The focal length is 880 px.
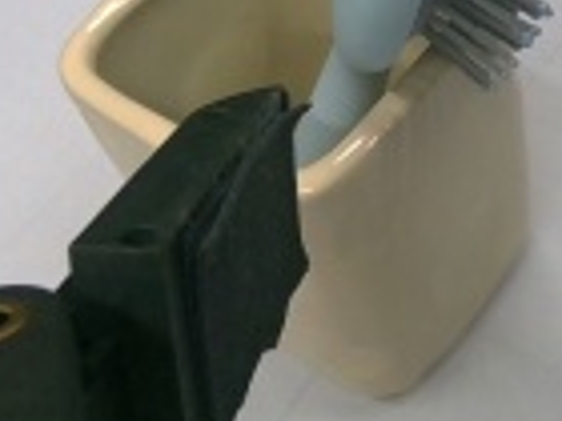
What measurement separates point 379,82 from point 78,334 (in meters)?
0.111

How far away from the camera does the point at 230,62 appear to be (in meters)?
0.240

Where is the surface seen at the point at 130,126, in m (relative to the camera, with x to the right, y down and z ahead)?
(-0.029, -0.017, 0.184)

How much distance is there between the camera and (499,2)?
15.4cm

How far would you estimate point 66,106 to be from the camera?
1.154 ft

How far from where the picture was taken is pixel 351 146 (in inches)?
6.49

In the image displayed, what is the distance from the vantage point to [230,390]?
3.38 inches

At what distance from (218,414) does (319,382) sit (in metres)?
0.180

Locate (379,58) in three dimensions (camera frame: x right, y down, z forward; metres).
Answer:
(0.019, -0.029, 0.167)

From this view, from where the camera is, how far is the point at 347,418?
0.250 metres

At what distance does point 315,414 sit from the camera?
9.99 inches

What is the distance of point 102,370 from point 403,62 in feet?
0.362

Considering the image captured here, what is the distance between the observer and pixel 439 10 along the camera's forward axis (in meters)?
0.160

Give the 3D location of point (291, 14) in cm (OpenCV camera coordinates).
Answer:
(0.3, -5.4, 24.2)

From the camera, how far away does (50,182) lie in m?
0.332
